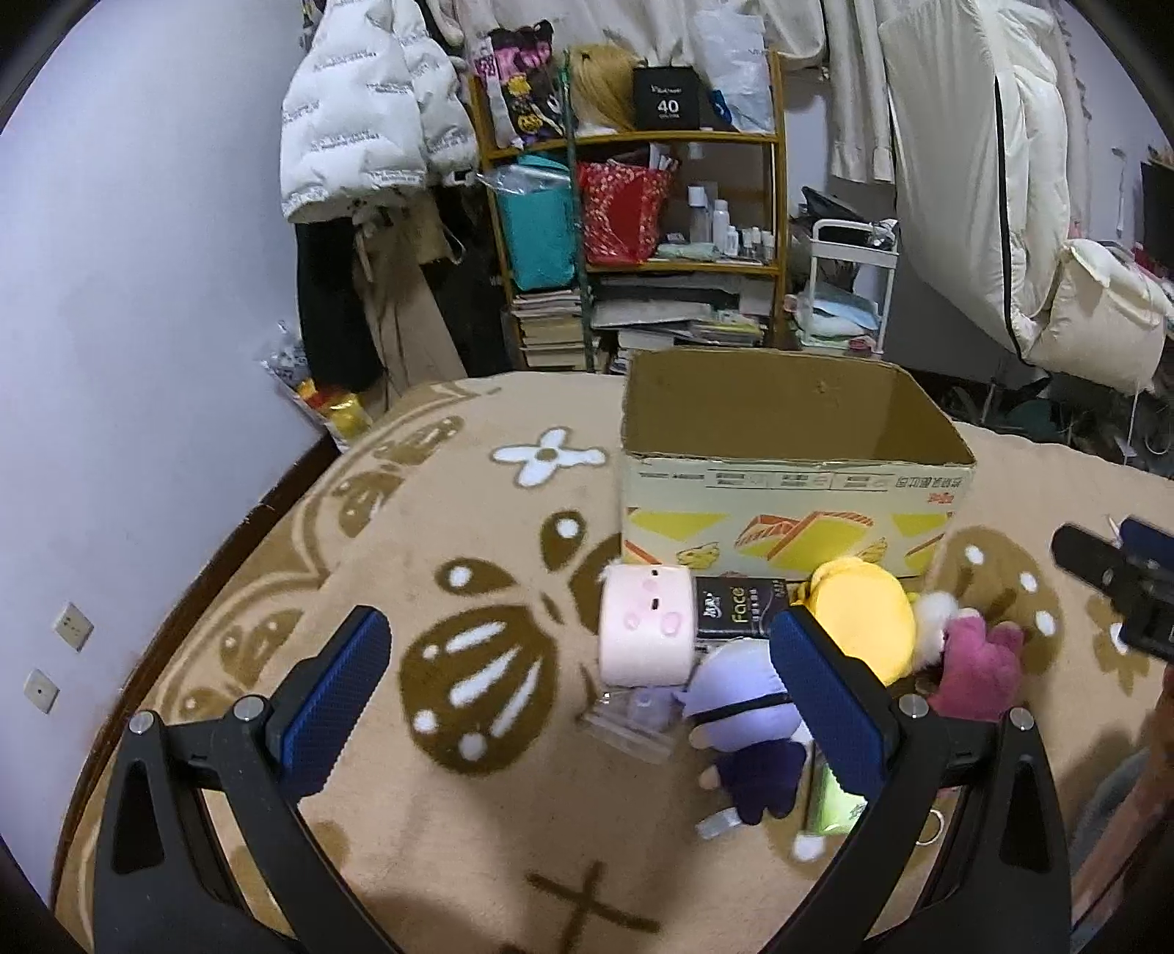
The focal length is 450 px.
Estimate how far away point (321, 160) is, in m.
0.564
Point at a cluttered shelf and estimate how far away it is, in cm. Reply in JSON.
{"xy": [660, 221], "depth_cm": 95.1}
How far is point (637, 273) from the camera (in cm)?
103.8
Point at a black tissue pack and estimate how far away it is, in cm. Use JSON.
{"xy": [733, 613], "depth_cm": 26.1}
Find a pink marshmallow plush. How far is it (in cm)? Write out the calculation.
Position in the image: (646, 624)
Edge pixels: (599, 624), (696, 627)
Apparent size = √((696 − 599)² + (627 − 624)²) = 97 px
True size ≈ 5.3 cm
Distance from the camera = focal length × true size / apparent size = 450 × 5.3 / 97 = 24.6 cm
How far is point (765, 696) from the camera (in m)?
0.200
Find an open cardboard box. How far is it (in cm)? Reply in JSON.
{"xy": [795, 478], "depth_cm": 23.2}
